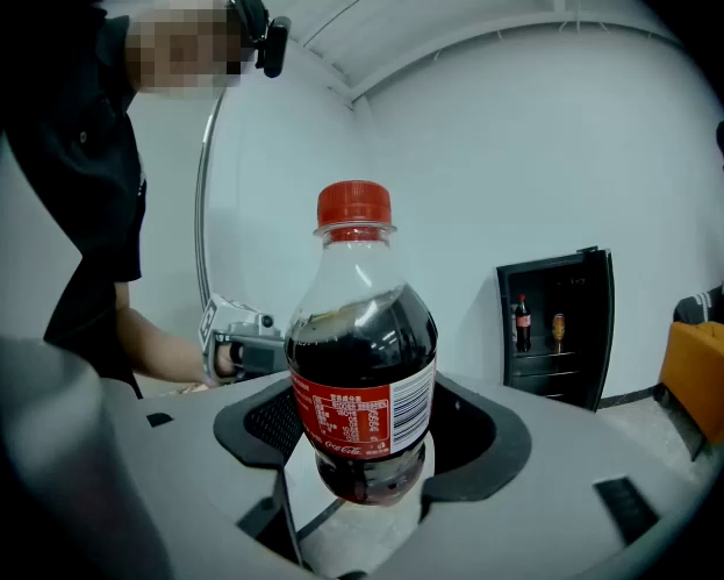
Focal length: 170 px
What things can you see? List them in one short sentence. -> I can see a cola bottle, a gripper, a person holding a grey device, a small black fridge with drinks inside, and an orange seat.
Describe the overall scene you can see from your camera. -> A plastic bottle of dark cola with a red cap is held right in front of the camera by a gripper, in a plain room with pale walls. A person in a dark short-sleeved top with a blurred face stands on the left, holding a grey device. In the background there is a small black fridge holding drinks, and part of an orange seat on the right.
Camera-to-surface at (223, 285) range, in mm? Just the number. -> 478
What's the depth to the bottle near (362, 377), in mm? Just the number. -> 54
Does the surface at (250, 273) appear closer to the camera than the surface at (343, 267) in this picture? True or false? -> false
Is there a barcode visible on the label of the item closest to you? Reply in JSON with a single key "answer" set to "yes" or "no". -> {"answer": "yes"}
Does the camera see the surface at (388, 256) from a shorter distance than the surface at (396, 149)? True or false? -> true
